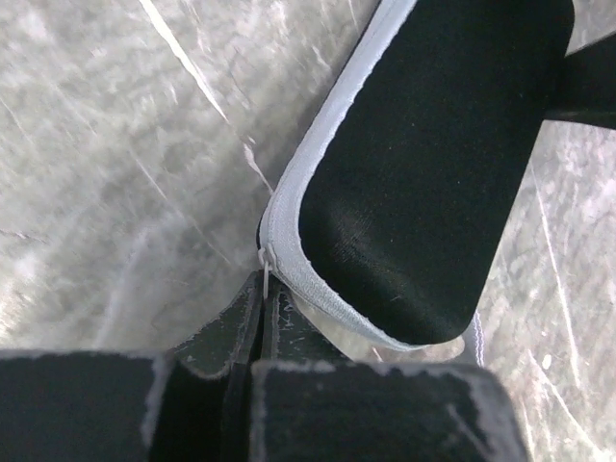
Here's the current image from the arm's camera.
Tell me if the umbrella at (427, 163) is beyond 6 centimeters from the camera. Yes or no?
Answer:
Yes
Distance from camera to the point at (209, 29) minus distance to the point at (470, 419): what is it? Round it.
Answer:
The gap is 12 centimeters.
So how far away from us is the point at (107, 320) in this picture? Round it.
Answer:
Approximately 13 centimeters.
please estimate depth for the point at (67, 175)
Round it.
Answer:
13 centimeters from the camera.
